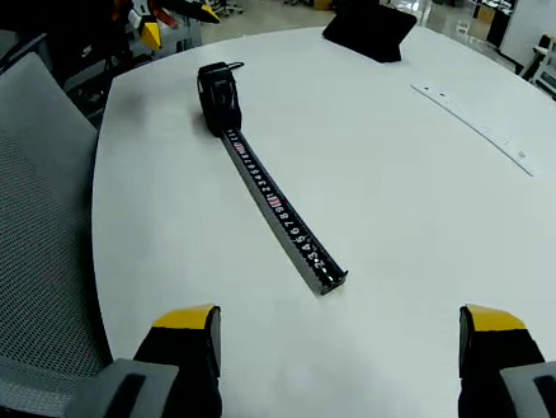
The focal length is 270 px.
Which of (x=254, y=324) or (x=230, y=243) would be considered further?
(x=230, y=243)

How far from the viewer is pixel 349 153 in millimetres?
324

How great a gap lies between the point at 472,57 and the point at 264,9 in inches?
176.74

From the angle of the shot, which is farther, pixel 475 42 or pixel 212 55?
pixel 475 42

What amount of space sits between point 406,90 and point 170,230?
45.9 cm

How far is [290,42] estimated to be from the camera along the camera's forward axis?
23.42 inches

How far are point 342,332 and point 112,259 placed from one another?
0.24 meters

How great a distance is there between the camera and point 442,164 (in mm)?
306

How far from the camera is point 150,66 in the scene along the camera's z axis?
56.2cm

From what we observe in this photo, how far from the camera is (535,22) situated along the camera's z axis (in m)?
2.13

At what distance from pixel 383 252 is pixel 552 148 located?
0.50 meters

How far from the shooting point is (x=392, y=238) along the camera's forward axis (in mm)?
247

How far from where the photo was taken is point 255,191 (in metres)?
0.28

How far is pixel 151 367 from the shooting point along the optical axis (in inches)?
2.62

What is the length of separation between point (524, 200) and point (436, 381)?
283 mm

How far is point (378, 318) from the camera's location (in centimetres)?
20.2

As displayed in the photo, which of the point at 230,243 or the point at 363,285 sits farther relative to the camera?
the point at 230,243

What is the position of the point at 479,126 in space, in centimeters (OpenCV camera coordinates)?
(35.0, -14.2, 36.0)

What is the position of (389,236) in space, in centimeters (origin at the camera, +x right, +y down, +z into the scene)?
(10.8, 2.9, 24.8)

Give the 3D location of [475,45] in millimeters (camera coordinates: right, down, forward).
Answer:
(3413, -2929, 3171)

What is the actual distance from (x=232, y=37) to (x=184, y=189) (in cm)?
327.0

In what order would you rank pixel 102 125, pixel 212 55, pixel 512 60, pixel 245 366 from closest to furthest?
pixel 245 366 → pixel 102 125 → pixel 212 55 → pixel 512 60

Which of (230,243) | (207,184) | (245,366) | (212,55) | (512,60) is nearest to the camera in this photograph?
(245,366)
